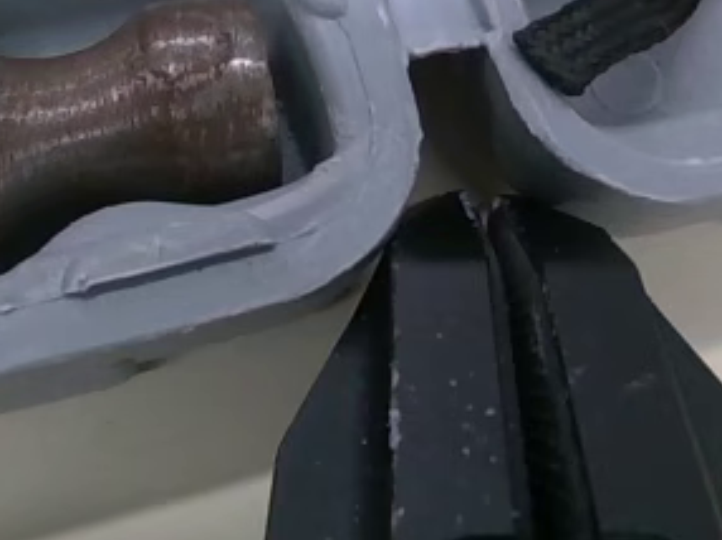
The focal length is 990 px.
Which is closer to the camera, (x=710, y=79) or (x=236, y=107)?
(x=236, y=107)

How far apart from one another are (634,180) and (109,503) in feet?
0.18

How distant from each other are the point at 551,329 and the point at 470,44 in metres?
0.03

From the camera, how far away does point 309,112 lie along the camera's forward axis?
86mm

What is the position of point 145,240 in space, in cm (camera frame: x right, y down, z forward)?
(-1.6, -0.2, 7.5)

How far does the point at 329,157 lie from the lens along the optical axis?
81mm

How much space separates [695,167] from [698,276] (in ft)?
0.09

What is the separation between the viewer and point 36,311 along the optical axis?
0.07 metres

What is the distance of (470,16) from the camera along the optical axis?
0.09 meters

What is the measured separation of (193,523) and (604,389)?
0.04 metres

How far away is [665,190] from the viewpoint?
0.08 metres

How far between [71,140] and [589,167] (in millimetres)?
43

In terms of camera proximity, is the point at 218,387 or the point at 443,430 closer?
the point at 443,430

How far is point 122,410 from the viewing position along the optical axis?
0.314ft

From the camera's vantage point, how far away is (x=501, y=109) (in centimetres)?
8.6

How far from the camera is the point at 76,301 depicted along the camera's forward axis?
0.244 ft

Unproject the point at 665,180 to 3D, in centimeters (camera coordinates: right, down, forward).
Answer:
(2.5, -0.7, 8.1)

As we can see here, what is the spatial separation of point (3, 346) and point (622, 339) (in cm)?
4.5

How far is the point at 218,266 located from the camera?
0.248 ft

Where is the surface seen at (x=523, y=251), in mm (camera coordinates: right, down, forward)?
(14, -2, 85)
